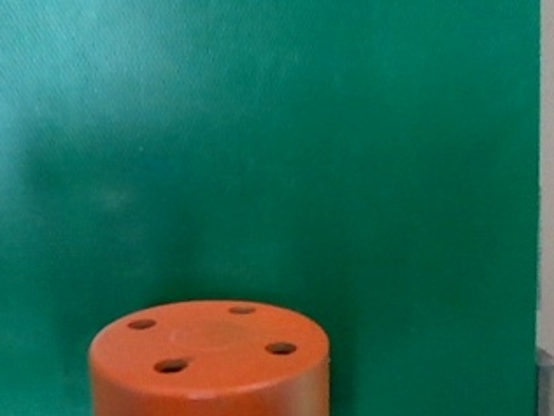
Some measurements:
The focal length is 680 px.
Input: Locate the long dark-green conveyor belt with one point. It may not be in the frame, in which case answer 'absent'.
Output: (207, 67)
Input: depth from camera for point (297, 58)
(in m) Roughly is fine.
Output: 0.16 m
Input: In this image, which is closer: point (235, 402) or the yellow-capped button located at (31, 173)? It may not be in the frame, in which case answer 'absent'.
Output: absent
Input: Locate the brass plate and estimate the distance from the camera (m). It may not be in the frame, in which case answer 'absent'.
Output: absent
Input: Tell me the distance between the camera and point (528, 30). (in m) Roughly is fine.
Output: 0.16 m
